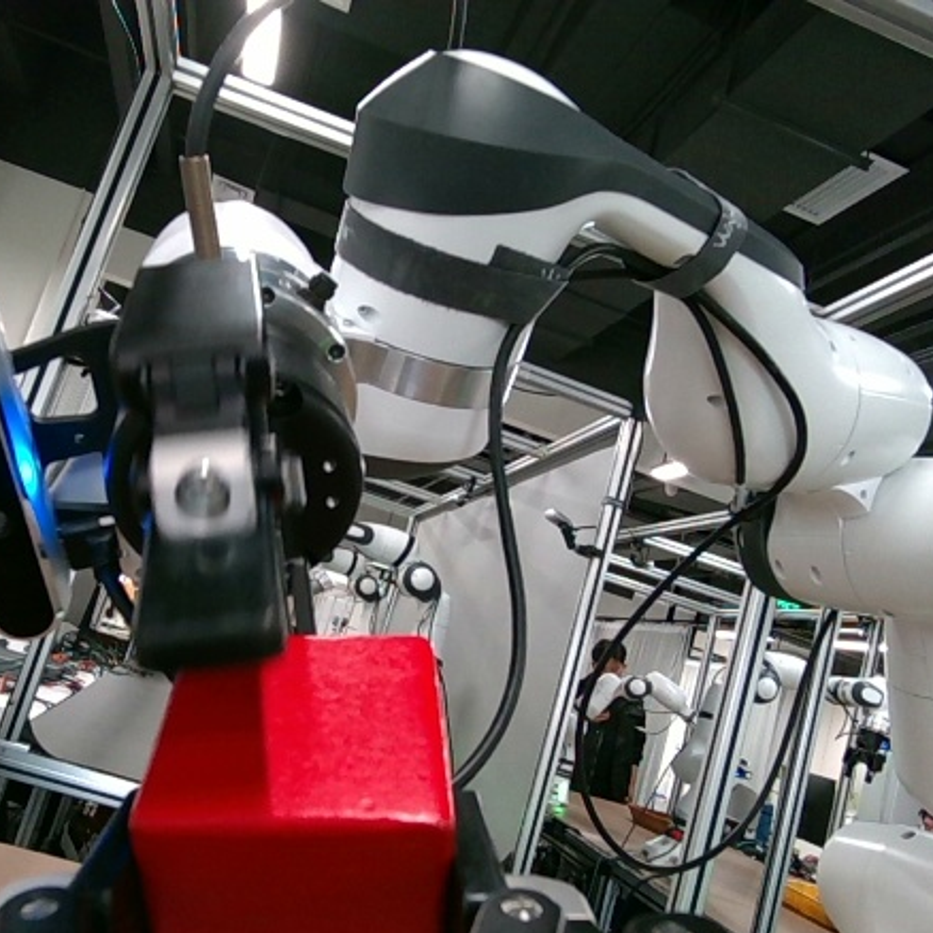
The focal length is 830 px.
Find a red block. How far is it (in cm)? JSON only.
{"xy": [292, 825], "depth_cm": 12.7}
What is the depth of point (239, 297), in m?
0.171
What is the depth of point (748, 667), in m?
1.316
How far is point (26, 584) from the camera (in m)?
0.222
